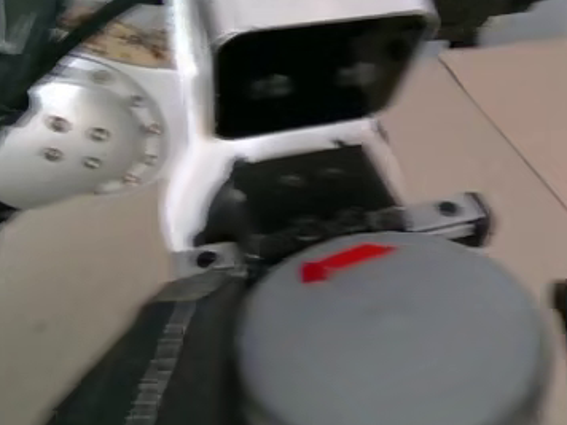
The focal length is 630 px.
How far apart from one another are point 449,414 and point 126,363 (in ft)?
0.14

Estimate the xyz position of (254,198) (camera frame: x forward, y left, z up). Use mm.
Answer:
(143, 6, 3)

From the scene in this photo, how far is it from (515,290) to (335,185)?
0.195 ft

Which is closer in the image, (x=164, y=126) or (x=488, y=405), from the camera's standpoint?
(x=488, y=405)

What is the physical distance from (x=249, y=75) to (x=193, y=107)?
0.107ft

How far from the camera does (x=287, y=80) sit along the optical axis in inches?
4.72

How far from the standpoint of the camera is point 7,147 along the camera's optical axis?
0.778ft

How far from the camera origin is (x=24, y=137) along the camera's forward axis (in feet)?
0.77

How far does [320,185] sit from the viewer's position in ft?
0.48

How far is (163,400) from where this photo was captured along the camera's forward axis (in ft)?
0.22

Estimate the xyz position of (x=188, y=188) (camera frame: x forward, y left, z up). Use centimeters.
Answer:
(15.6, 2.3, 0.6)

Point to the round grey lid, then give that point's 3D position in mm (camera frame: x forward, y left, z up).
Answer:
[389, 341], at (89, -15, -19)

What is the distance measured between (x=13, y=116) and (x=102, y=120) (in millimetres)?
59

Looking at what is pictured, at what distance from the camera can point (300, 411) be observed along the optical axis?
84mm

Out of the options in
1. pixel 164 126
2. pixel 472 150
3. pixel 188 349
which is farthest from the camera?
pixel 472 150

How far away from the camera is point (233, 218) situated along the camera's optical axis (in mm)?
144

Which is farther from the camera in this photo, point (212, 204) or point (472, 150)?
point (472, 150)

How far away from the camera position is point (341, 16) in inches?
4.21
